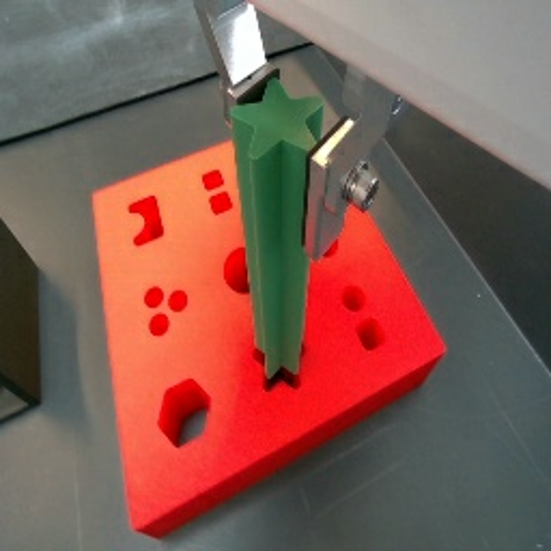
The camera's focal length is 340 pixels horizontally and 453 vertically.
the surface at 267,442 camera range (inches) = 8.5
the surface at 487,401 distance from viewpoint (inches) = 10.8
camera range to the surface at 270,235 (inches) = 5.6
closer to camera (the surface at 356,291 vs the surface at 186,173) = surface at 356,291
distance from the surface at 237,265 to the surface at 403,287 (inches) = 5.4
